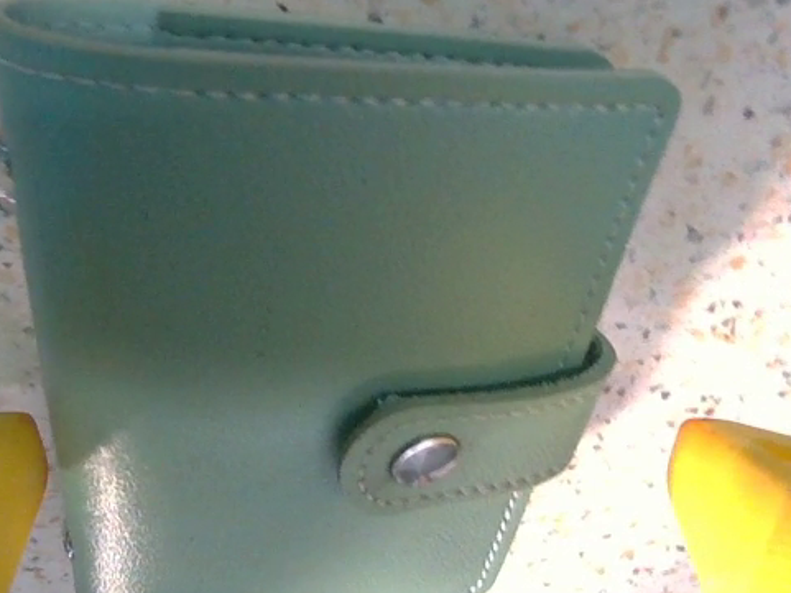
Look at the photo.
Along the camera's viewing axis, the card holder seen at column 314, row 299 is 0.073m out.
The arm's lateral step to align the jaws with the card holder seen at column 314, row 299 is 0.005m left.
